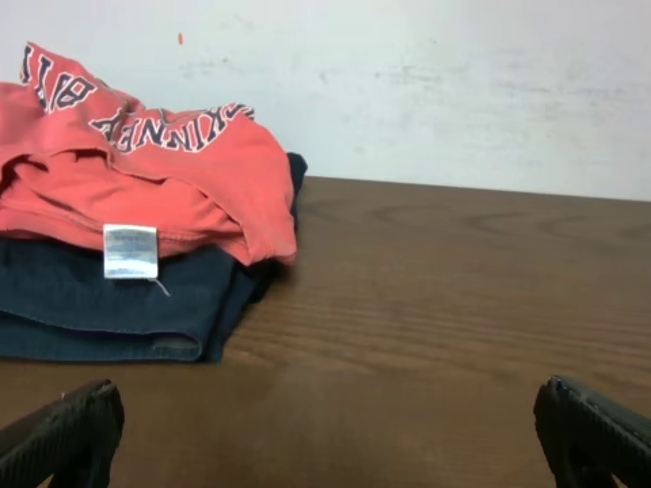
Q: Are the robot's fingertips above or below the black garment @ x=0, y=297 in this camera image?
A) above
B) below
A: B) below
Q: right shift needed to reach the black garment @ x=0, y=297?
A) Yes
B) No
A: B) No
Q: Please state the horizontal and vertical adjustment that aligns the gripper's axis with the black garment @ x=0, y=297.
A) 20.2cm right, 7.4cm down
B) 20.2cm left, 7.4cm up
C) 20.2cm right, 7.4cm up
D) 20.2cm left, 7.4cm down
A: D) 20.2cm left, 7.4cm down
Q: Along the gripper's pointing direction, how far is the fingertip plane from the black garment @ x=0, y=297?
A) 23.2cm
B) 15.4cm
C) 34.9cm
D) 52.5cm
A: B) 15.4cm
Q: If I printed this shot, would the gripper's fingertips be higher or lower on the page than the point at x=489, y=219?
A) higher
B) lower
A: B) lower
